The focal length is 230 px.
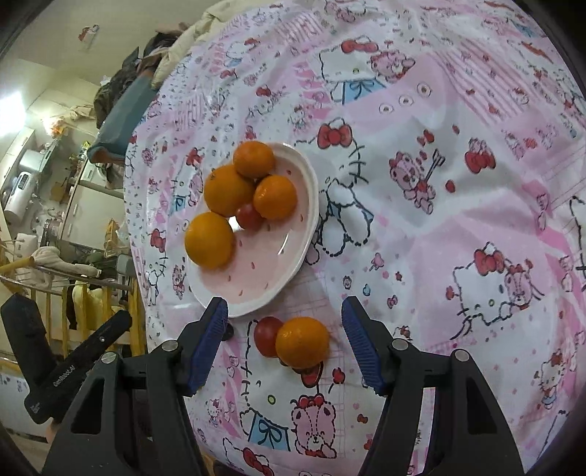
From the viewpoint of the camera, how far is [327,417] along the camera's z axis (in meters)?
0.140

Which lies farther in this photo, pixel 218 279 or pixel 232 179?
pixel 218 279

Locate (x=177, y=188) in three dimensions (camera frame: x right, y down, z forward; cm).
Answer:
(-19.1, -9.9, 36.4)

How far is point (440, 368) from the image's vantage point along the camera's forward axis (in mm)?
61

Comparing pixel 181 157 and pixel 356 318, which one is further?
pixel 181 157

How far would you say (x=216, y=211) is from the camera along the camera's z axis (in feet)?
0.825

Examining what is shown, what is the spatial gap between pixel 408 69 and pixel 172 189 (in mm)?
405

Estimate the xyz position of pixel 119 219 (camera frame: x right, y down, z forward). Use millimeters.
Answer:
(-1885, -277, 2080)

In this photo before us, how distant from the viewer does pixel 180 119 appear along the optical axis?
1.413ft

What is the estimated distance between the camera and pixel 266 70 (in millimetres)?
303

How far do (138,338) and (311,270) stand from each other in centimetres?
152.6

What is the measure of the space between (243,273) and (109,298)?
5.356 ft

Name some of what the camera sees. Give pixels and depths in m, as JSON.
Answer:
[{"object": "tangerine", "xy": [302, 342], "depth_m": 0.153}, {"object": "red tomato", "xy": [266, 335], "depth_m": 0.184}]

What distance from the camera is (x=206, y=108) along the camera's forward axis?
0.406 m

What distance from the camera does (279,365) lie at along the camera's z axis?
18.9 centimetres

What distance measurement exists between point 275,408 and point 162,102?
68.3cm

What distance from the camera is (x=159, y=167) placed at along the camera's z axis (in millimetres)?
430

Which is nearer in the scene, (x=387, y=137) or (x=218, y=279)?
(x=387, y=137)
